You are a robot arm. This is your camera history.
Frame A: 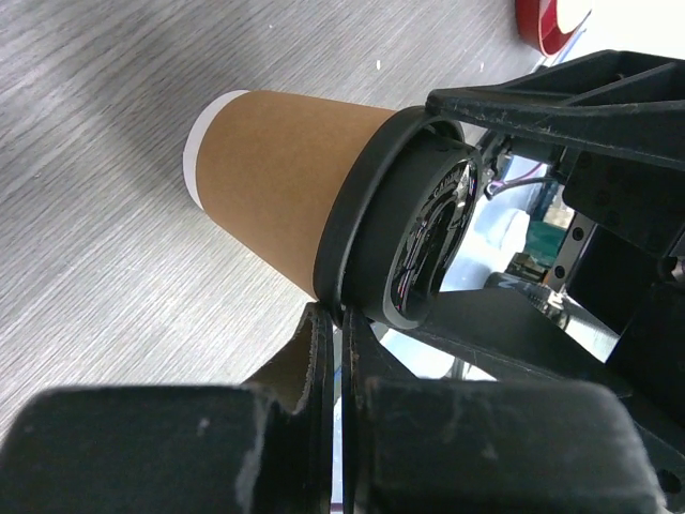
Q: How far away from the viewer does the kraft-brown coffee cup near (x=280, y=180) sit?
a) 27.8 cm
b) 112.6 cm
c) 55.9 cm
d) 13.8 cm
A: d)
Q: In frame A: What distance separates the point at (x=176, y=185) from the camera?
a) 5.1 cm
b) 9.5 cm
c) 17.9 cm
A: c)
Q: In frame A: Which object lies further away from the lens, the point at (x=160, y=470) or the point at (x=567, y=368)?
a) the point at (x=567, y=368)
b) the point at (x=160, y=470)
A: a)
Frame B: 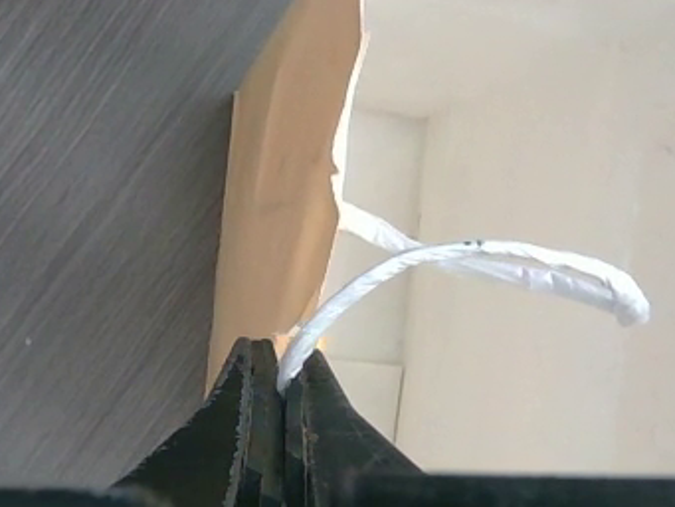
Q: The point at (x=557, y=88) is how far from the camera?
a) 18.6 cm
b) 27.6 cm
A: b)
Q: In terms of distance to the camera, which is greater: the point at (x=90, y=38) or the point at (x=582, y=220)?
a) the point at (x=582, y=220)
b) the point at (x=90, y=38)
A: b)
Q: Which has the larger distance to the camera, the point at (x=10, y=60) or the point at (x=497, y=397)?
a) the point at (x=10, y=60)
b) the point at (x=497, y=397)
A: a)
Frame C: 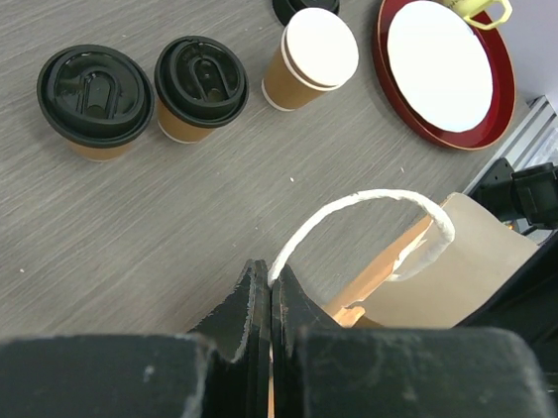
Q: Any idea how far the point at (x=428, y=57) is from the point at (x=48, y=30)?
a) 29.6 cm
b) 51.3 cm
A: b)
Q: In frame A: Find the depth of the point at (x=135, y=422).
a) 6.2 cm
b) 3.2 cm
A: b)
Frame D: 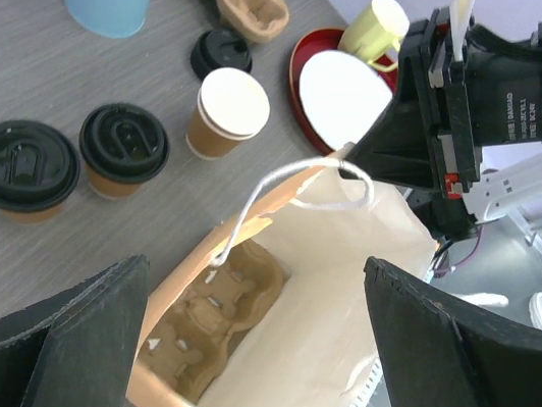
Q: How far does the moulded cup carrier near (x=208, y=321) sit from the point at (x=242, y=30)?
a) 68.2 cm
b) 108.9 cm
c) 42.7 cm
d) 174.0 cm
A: c)
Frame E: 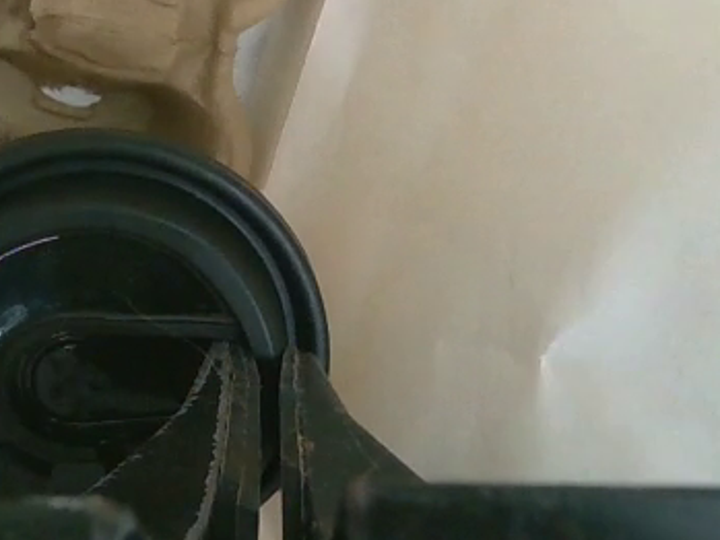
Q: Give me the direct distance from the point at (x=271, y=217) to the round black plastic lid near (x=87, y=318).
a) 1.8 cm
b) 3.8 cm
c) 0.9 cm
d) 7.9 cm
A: b)
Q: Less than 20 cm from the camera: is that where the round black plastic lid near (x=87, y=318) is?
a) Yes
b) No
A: a)
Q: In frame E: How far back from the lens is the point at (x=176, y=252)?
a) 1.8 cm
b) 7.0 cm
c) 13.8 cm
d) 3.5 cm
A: c)
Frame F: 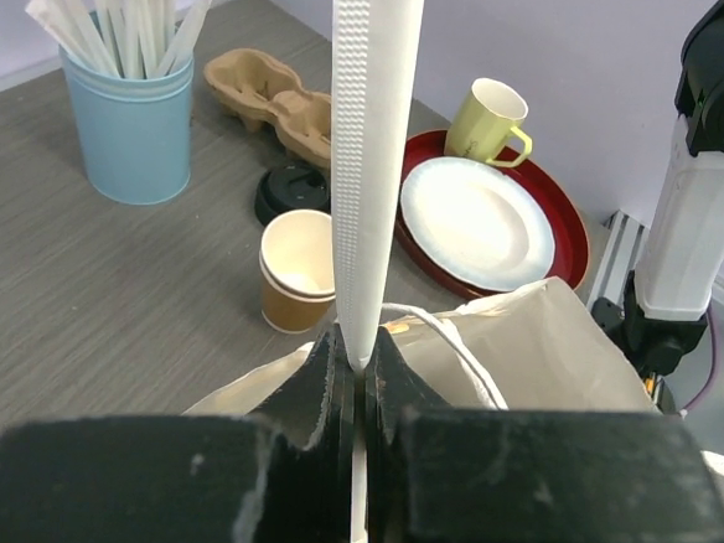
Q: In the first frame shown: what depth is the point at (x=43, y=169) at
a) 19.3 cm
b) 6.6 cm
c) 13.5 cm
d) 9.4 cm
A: c)
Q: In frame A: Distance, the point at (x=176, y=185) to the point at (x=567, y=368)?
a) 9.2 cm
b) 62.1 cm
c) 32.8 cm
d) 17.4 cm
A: d)
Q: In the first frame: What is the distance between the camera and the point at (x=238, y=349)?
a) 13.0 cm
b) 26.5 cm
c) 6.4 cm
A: b)
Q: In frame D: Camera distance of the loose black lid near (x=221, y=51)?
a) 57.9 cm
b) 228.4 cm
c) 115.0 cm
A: a)
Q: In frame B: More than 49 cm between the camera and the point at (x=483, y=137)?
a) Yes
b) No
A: b)
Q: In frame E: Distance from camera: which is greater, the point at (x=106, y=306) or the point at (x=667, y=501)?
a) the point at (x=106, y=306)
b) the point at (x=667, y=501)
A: a)
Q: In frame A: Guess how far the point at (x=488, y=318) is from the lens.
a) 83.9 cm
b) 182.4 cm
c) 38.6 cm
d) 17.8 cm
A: d)
